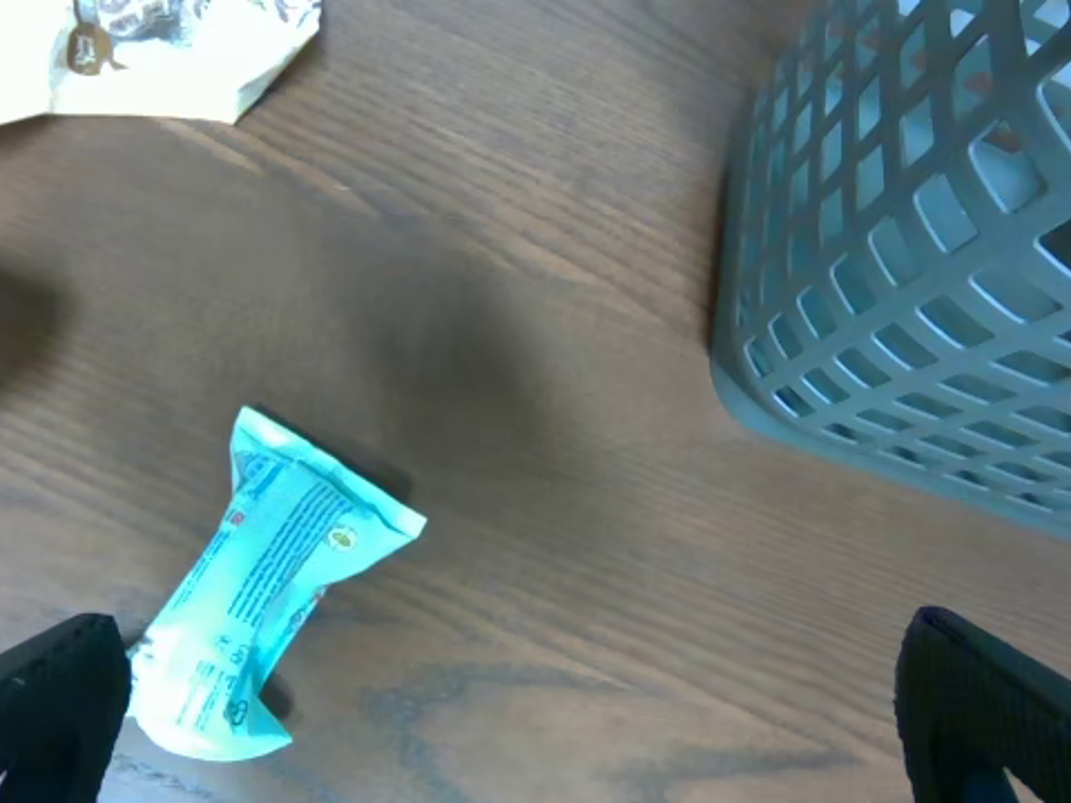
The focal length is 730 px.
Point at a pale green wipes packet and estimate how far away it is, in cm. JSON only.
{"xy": [313, 523], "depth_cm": 25.9}
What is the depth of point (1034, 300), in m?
0.212
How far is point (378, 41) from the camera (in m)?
0.403
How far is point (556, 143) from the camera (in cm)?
40.7
